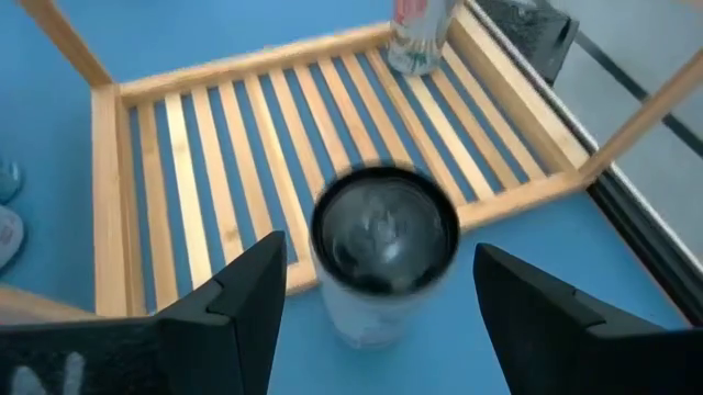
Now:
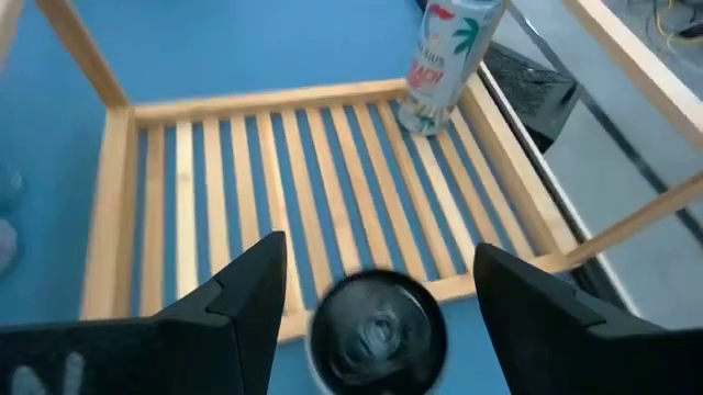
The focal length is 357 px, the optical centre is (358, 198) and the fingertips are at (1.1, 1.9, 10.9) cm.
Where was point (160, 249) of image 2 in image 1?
[166, 220]
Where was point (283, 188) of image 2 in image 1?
[281, 144]
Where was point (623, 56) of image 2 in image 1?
out of view
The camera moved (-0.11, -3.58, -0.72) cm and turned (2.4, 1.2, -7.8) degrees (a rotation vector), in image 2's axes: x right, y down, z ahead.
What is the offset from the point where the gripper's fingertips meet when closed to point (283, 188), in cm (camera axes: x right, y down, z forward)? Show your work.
Match in image 1: (281, 144)
Lens distortion: small
Corrected for the turn = (281, 144) rotated by (-2.4, -1.2, 7.8) degrees = (281, 149)
Disparity in y = 149 - 188 = -39 px
Pixels from centre = 149 - 198 = -49 px
Depth = (focal length · move down - pixels from centre · move ahead) / disparity = (357 · (-3.58) - (-49) · (-0.72)) / (-39) = (-1278.06 - 35.28) / (-39) = -1313.34 / (-39) = 33.7 cm
Right of the camera = (x - centre x) · depth / focal length = (283 - 358) · 33.7 / 357 = -7.1 cm
Down from the camera = (y - centre y) · depth / focal length = (188 - 198) · 33.7 / 357 = -0.9 cm
Offset = (right, down, depth) - fingertips = (-7.1, -0.9, 33.7) - (1.1, 1.9, 10.9) = (-8.2, -2.8, 22.8) cm
If I closed now, would that point be between the fingertips? no
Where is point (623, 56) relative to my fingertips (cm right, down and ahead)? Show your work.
Match in image 1: out of view, so can't triangulate
Depth ≈ 22.9 cm
Right of the camera ≈ 17.3 cm
Down from the camera ≈ -9.3 cm
Offset = (right, down, depth) - fingertips = (17.3, -9.3, 22.9) - (1.1, 1.9, 10.9) = (16.2, -11.2, 12.0) cm
If I closed now, would that point be between the fingertips? no
